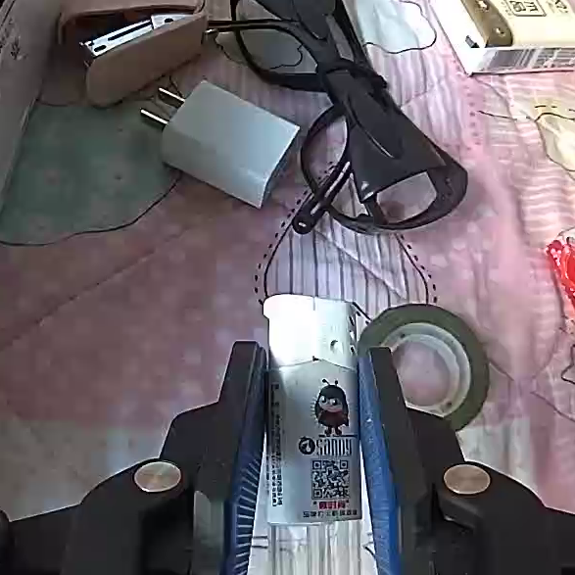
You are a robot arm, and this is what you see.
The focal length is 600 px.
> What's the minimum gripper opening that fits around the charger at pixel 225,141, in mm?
44 mm
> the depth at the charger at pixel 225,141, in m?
Somewhere near 0.209 m.
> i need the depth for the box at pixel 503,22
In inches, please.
Roughly 10.6 in.
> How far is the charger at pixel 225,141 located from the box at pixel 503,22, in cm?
Around 15.1 cm, point to point.
